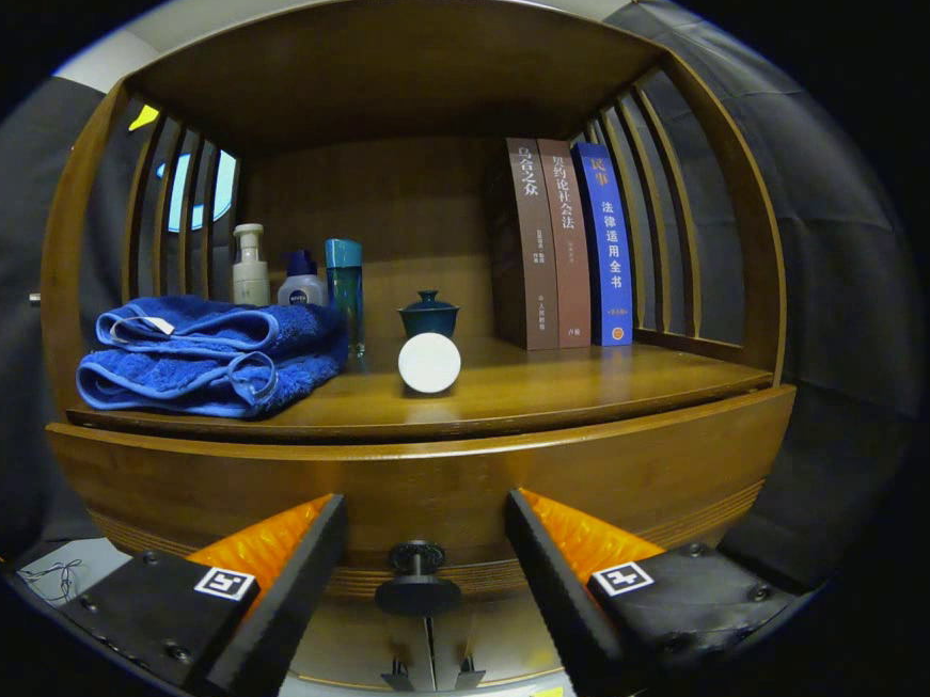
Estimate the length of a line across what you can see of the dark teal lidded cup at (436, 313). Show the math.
Actual size ≈ 6.4 cm
Edge pixels: (399, 315), (457, 313)
Apparent size = √((457 − 399)² + (315 − 313)²) = 58 px
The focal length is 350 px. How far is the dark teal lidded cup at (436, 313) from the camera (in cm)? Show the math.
Distance from the camera = focal length × actual size ÷ apparent size = 350 × 6.4 ÷ 58 = 38.6 cm
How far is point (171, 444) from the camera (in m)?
0.139
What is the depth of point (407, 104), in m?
0.334
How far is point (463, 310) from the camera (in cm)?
49.5
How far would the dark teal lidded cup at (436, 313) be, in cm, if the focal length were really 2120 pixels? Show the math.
Distance from the camera = focal length × actual size ÷ apparent size = 2120 × 6.4 ÷ 58 = 233.9 cm
